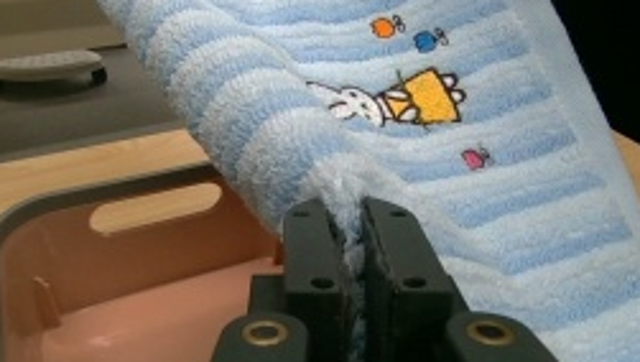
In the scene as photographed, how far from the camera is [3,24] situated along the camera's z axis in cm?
124.6

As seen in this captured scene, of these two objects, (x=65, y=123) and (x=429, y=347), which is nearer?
(x=429, y=347)

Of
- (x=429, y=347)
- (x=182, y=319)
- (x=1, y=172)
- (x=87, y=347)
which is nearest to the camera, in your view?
(x=429, y=347)

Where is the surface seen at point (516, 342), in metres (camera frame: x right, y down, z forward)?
(0.024, 0.020, 0.068)

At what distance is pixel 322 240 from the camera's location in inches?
3.57

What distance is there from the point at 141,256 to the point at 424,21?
237 millimetres

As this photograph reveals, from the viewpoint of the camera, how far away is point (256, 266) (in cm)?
39.3

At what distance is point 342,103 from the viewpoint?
183 millimetres

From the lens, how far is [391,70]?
19.8 cm

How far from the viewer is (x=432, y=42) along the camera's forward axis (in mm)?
204

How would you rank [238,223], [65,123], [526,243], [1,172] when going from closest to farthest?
1. [526,243]
2. [238,223]
3. [1,172]
4. [65,123]

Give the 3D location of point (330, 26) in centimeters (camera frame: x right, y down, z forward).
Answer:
(0.3, -5.5, 20.3)

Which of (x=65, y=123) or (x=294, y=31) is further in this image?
(x=65, y=123)

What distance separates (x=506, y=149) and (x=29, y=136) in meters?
1.652

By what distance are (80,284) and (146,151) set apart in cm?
19.9

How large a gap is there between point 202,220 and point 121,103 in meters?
1.545

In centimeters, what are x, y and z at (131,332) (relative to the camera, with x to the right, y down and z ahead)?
(-11.9, 9.5, 33.5)

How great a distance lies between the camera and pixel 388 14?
0.683ft

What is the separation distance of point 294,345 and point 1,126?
1806 mm

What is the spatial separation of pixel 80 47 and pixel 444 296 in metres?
1.468

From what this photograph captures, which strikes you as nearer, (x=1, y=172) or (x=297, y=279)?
(x=297, y=279)

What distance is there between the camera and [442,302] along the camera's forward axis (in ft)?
0.251

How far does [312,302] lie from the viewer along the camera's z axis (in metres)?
0.076
